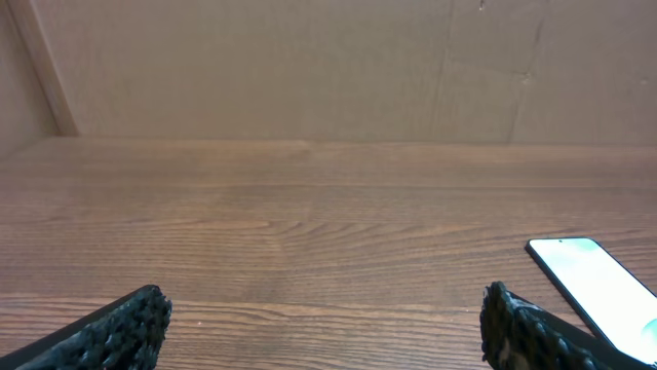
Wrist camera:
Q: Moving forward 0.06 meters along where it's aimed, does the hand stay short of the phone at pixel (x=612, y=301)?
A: Yep
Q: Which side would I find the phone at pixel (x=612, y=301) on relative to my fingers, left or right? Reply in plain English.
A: Pretty sure it's right.
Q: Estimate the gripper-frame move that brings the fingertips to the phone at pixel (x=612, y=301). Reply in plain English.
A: It's 0.251 meters right, 0.148 meters down and 0.147 meters forward.
